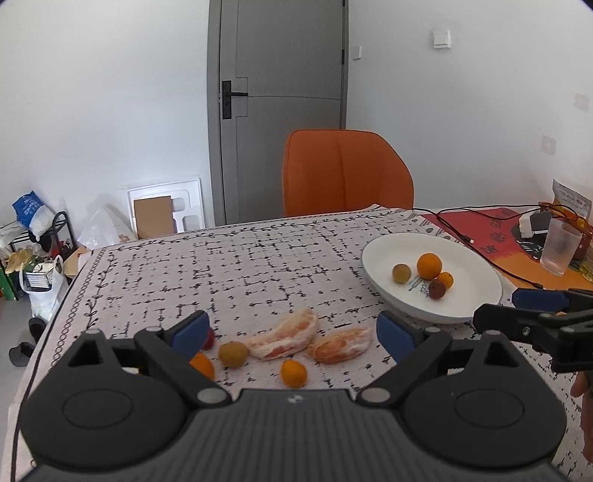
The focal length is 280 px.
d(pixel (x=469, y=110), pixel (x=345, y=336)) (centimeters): 104.5
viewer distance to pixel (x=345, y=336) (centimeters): 26.0
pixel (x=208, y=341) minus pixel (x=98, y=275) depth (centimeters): -10.7
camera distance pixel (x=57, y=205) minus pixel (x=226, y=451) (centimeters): 126.0
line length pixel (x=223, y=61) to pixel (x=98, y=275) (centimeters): 146.1
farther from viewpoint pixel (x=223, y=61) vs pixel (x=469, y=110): pixel (x=223, y=61)
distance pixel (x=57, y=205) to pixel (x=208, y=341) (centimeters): 182.3
